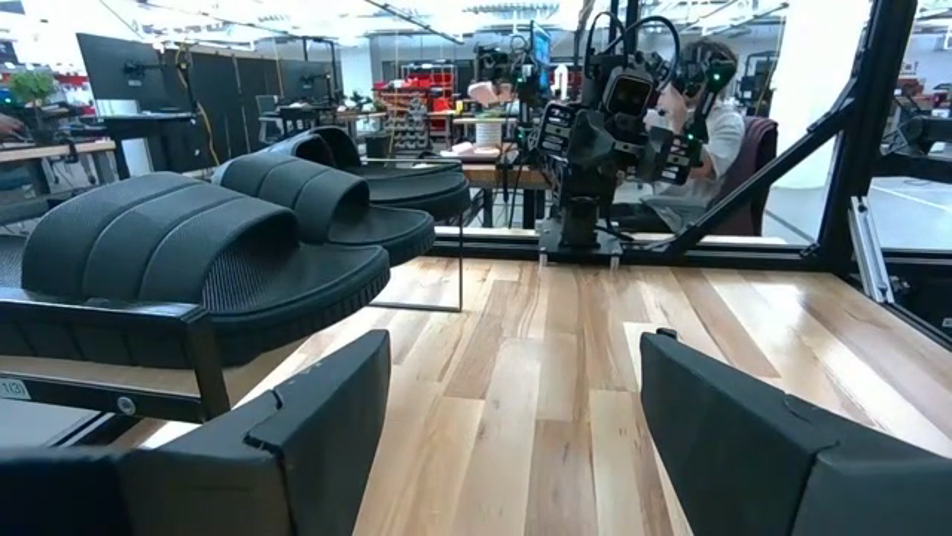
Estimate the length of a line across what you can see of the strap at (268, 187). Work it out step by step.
Real span ≈ 6.9 cm
Endpoints: (225, 173), (335, 210)
Apparent span = √((335 - 225)² + (210 - 173)²) = 116 px
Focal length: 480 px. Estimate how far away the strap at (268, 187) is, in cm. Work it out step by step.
Depth = focal length × real span / apparent span = 480 × 6.9 / 116 = 28.6 cm
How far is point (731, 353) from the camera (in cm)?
50.0
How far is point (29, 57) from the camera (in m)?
3.272
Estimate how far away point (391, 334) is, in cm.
55.5
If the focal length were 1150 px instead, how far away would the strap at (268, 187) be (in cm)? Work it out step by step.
Depth = focal length × real span / apparent span = 1150 × 6.9 / 116 = 68.4 cm
